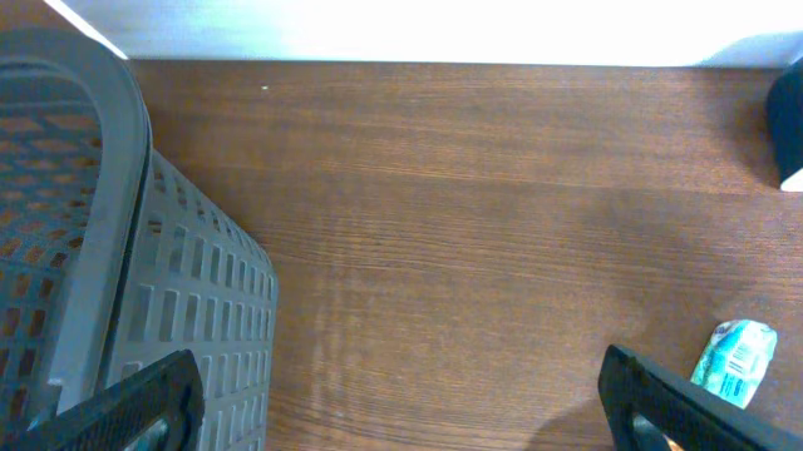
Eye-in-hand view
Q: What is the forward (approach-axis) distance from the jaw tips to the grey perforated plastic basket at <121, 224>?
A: 3.1 in
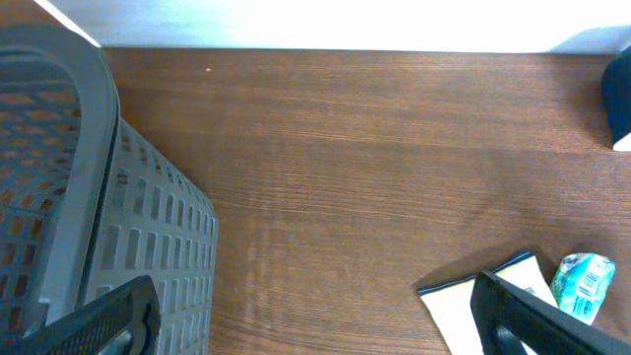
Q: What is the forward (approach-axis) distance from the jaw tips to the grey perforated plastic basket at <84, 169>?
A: 3.2 in
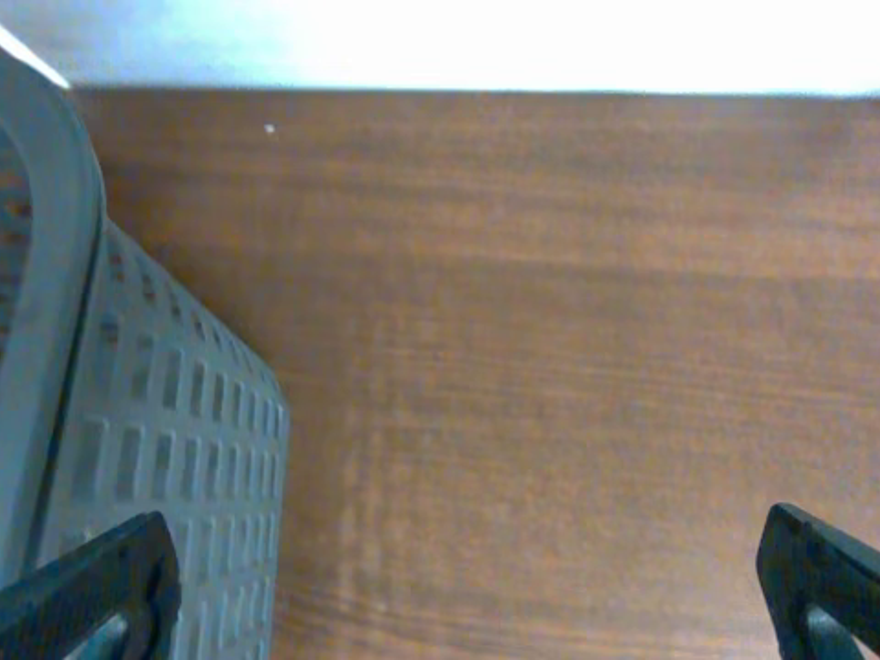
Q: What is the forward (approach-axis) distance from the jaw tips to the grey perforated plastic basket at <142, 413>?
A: 4.8 in
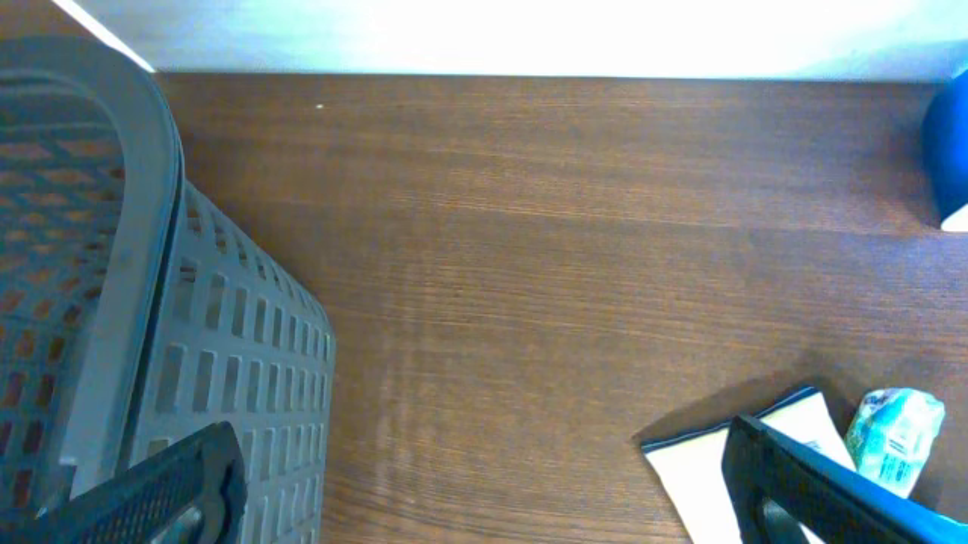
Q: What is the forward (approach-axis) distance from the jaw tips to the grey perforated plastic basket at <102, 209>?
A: 10.6 in
